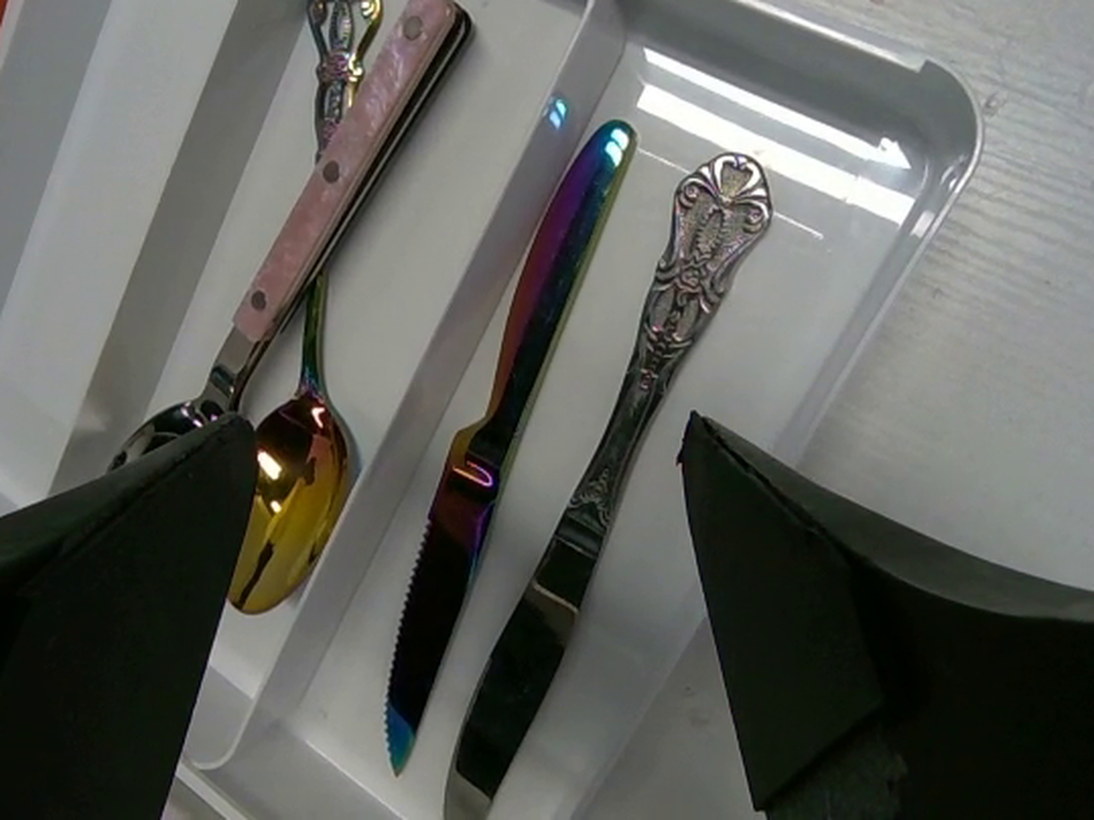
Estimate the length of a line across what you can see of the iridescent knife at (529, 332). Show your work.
Actual size ≈ 19.9 cm
Endpoints: (385, 719), (607, 124)
Size in the image = √((607 − 385)² + (719 − 124)²) = 635 px
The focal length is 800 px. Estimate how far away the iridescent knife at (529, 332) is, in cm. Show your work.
Distance = focal length × actual size / size in the image = 800 × 19.9 / 635 = 25.1 cm
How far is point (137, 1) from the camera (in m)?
0.279
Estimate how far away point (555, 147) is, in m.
0.215
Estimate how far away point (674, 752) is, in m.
0.233
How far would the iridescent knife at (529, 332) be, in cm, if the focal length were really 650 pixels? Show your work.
Distance = focal length × actual size / size in the image = 650 × 19.9 / 635 = 20.4 cm
